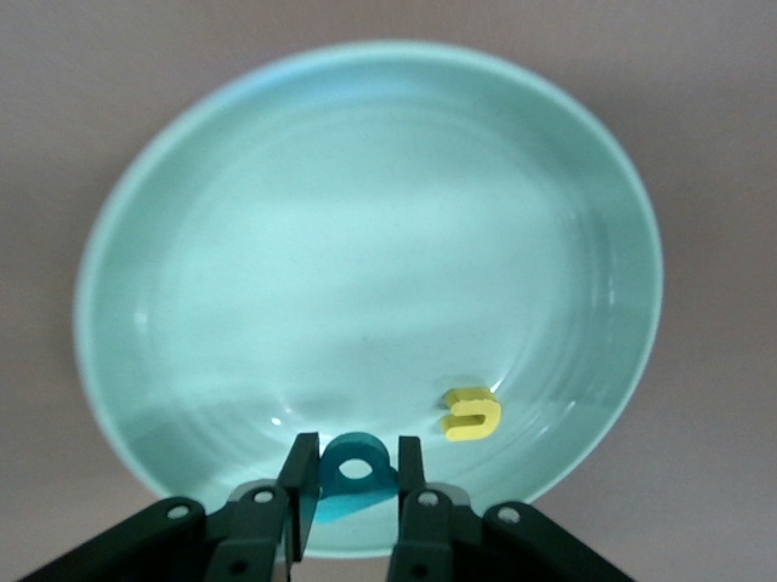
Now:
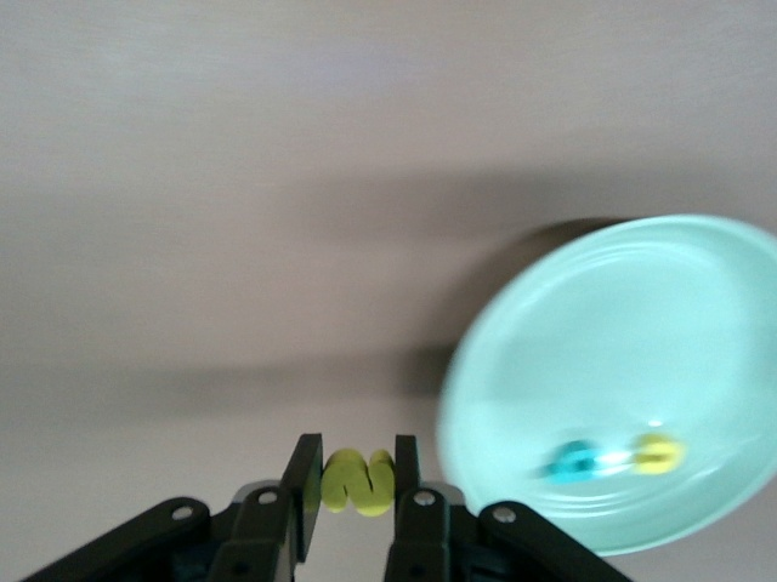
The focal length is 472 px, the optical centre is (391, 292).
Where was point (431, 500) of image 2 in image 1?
on the gripper
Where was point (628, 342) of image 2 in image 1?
[390, 273]
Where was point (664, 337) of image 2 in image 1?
[443, 261]
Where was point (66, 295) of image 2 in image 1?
out of view
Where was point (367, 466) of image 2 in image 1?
moved
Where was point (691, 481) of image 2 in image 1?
[518, 446]
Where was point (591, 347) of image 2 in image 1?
[336, 285]
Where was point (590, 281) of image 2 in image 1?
[302, 188]
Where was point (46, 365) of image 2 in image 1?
out of view
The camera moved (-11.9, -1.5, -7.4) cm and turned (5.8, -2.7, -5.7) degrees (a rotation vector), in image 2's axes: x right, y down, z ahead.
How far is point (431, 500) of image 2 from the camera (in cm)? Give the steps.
Match in image 1: it moves with the camera, so can't triangulate
Depth by eye ≈ 11.6 cm
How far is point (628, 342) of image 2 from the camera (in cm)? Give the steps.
Match in image 1: (390, 273)
Lens distortion: small
With the camera's turn undone = (390, 273) rotated by (-5.8, 2.7, 5.7) degrees = (412, 322)
Parallax in x = 412 - 628 = -216 px
Pixels from centre = 412 - 391 = 21 px
Depth = (focal length · move right - pixels from centre · move ahead) / parallax = (472 · (-11.9) - 21 · (-7.4)) / (-216) = (-5616.8 - (-155.4)) / (-216) = -5461.4 / (-216) = 25.3 cm
